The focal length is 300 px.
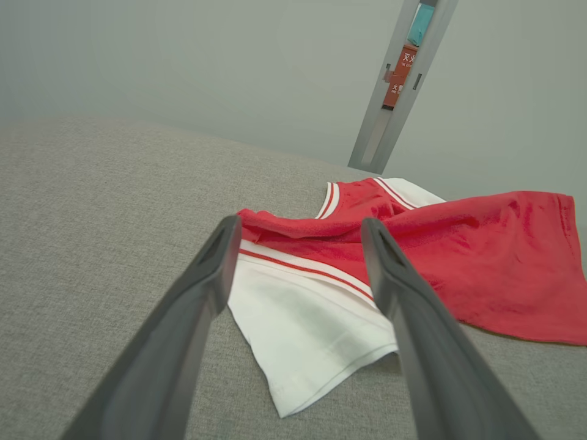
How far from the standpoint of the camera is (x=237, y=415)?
0.543 feet

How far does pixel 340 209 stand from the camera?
12.67 inches

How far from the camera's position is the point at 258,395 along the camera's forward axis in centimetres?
17.5

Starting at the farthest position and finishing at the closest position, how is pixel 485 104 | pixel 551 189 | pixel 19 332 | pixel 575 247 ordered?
pixel 551 189 → pixel 485 104 → pixel 575 247 → pixel 19 332

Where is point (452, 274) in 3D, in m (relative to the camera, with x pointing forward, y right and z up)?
(0.249, 0.134, -0.045)

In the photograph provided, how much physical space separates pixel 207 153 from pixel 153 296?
0.23 m

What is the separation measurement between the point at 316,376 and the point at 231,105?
0.65 m

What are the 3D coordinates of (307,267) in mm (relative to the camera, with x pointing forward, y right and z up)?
(241, 11, -38)

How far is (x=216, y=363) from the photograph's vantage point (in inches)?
7.18

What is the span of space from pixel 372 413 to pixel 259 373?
0.07 m

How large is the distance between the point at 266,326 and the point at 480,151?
0.77 m

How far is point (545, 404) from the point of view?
20.6 centimetres

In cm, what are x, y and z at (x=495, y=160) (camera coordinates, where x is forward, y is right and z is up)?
(75.4, 52.3, 15.5)

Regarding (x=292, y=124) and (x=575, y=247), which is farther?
(x=292, y=124)

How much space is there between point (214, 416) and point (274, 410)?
3.3cm

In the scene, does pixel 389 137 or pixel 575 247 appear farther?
pixel 389 137

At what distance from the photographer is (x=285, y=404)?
6.80 inches

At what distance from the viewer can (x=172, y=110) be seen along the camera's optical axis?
0.70 meters

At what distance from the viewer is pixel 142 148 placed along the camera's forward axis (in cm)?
36.1

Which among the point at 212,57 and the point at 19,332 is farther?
the point at 212,57

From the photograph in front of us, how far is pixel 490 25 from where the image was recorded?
1.904ft

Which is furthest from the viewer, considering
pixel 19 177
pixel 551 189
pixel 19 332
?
pixel 551 189

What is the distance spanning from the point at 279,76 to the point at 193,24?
0.677 ft
